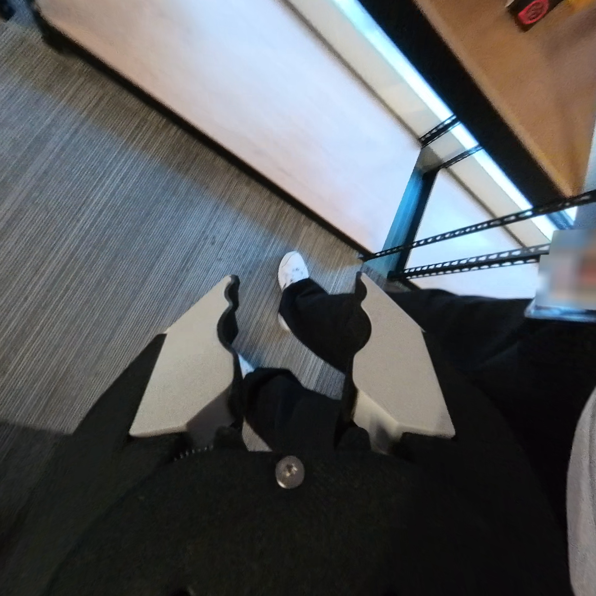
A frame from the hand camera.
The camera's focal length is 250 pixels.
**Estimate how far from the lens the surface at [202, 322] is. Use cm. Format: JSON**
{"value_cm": 9.6}

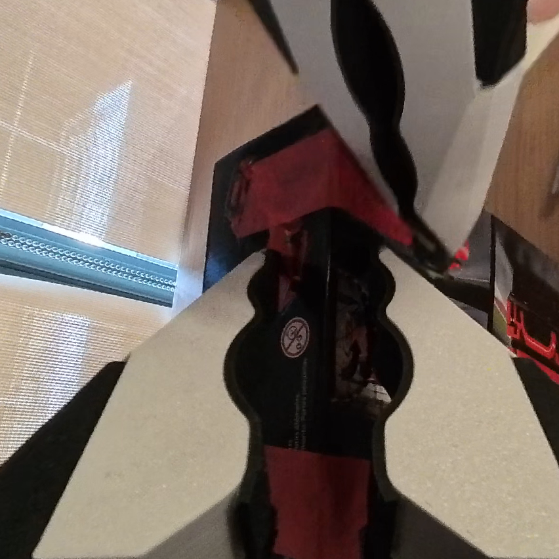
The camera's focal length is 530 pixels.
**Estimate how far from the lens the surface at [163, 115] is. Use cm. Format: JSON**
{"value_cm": 69.5}

